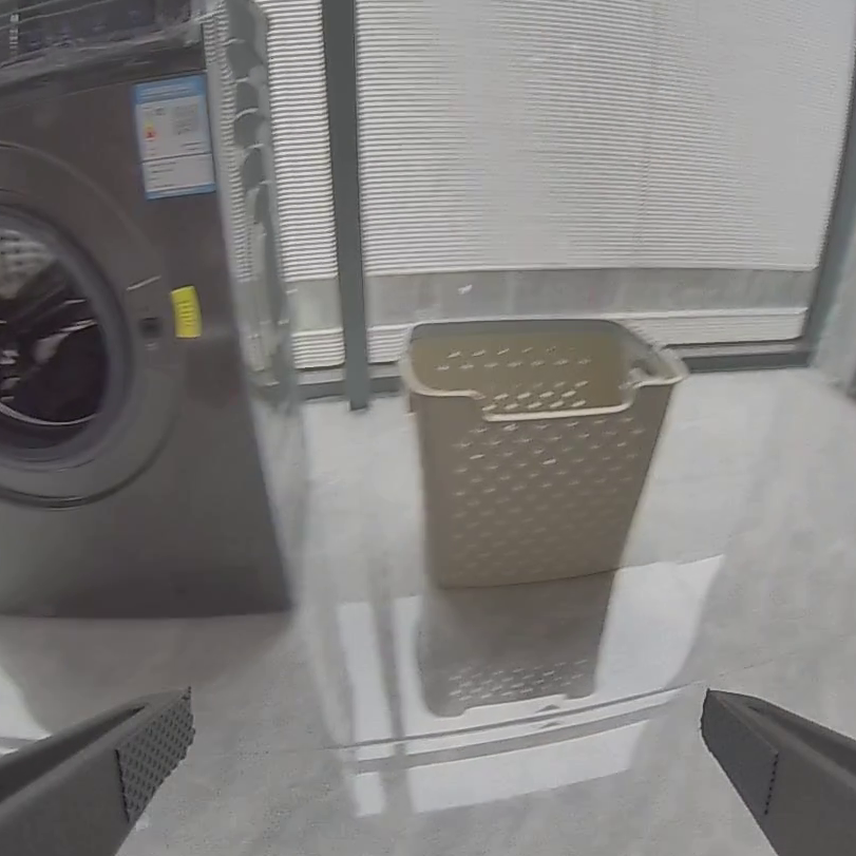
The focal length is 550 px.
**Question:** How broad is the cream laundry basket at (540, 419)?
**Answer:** Maybe 31.8 centimetres.

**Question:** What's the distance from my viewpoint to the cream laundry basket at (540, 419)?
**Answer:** 67.2 centimetres.

